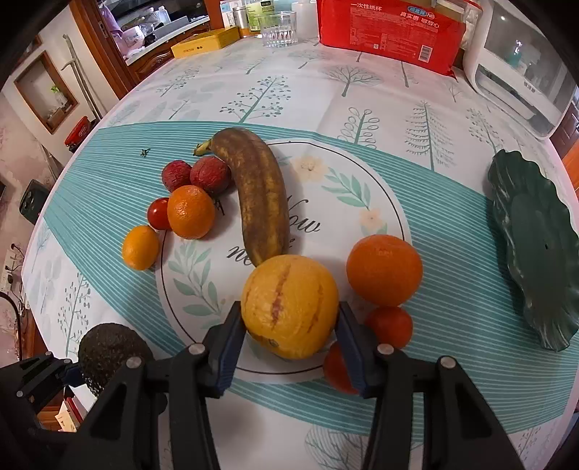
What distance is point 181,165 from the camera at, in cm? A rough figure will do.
16 cm
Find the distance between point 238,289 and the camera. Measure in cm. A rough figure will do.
15 cm
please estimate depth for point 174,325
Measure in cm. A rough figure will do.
14 cm
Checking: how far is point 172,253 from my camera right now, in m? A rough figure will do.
0.16 m
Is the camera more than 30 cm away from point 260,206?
no
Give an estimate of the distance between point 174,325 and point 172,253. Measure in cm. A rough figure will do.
6 cm
